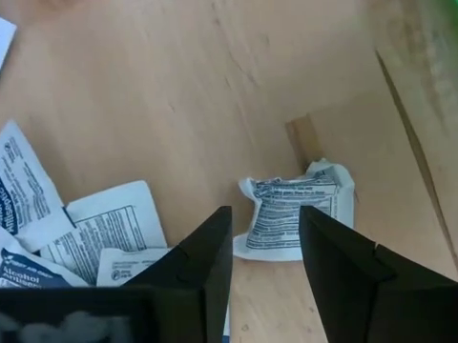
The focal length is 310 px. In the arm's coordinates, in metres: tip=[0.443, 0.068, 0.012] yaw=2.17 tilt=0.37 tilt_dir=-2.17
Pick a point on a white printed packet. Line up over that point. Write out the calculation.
White printed packet: at (17, 270)
Going straight down, the gripper lands at: (274, 219)
Offset right in the picture: about -0.105 m
Offset up in the picture: about -0.023 m
Picture right, in the arm's axes = (cos(yaw), sin(yaw)) = (cos(2.17), sin(2.17)) = (-0.564, 0.826)
Picture up, in the arm's axes = (-sin(yaw), cos(yaw)) = (-0.826, -0.564)
Move = offset right * picture right + offset up * picture up = -0.105 * (-0.564, 0.826) + (-0.023) * (-0.826, -0.564) = (0.078, -0.074) m
Target = tip + move = (0.443, 0.068) + (0.078, -0.074) = (0.521, -0.006) m
Length of the move = sqrt(0.078^2 + (-0.074)^2) = 0.108 m
Lined up already (within 0.02 m)? 0.108 >= 0.02, so no
